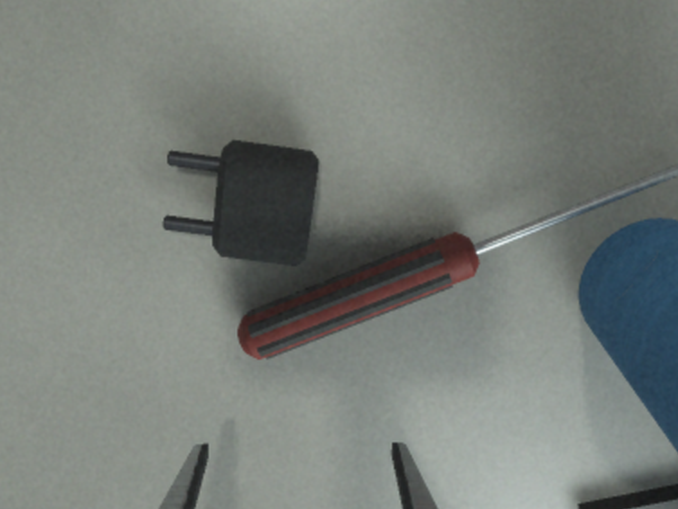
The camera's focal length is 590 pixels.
Now determine: the spot at (83,294) or the charger at pixel (256,202), which is farther from the camera?
A: the charger at pixel (256,202) B: the spot at (83,294)

B: the spot at (83,294)

i need the depth for the spot at (81,180)
A: 13 cm B: 18 cm

B: 18 cm

Is the spot at (391,398) or the screwdriver at pixel (410,276) the nearer one?
A: the spot at (391,398) B: the screwdriver at pixel (410,276)

B: the screwdriver at pixel (410,276)

What is the distance between the camera and the spot at (146,484)?
A: 12 cm B: 38 cm C: 21 cm

C: 21 cm

The spot at (126,308) — depth?
A: 19 cm B: 10 cm

A: 19 cm

Range to the spot at (17,159)?
A: 33 cm B: 17 cm C: 63 cm

B: 17 cm

Find the real distance, not the image one, between the screwdriver at pixel (410,276) and the charger at pixel (256,202).
A: 3 cm B: 5 cm

B: 5 cm

How far into the scene is the spot at (40,468), counting from the camera?
A: 3 cm B: 21 cm C: 11 cm D: 5 cm

B: 21 cm

